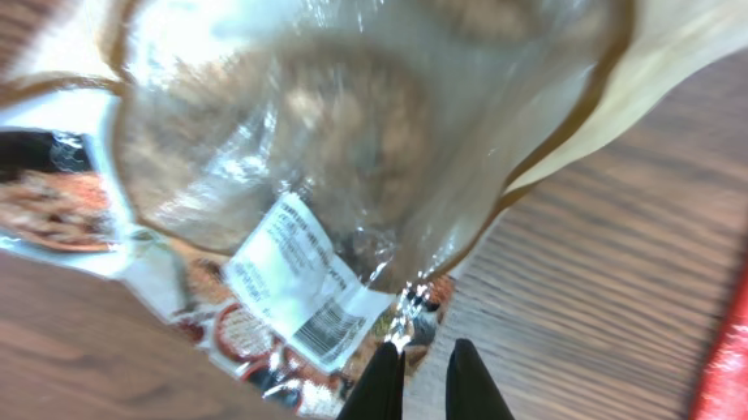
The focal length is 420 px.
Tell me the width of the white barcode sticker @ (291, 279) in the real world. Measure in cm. 4.5 cm.
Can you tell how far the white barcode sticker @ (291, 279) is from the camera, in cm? 12.6 cm.
